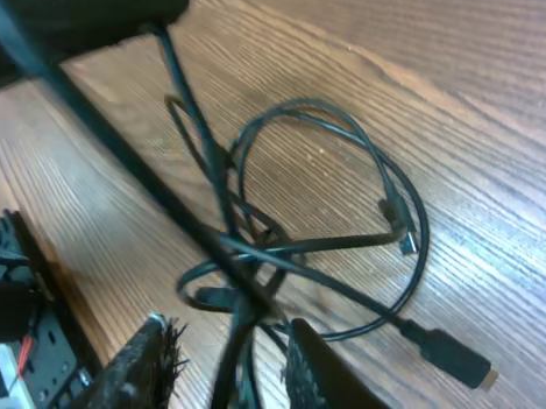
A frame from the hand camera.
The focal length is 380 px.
[request] How far off is the plug near (444, 351) from whoever took this picture? Tell me briefly.
[reply] That's 22.3 cm.
[request] Would the plug near (444, 351) go between two walls 0.9 cm apart? Write 1 for yes and 0 for no.
[reply] 0
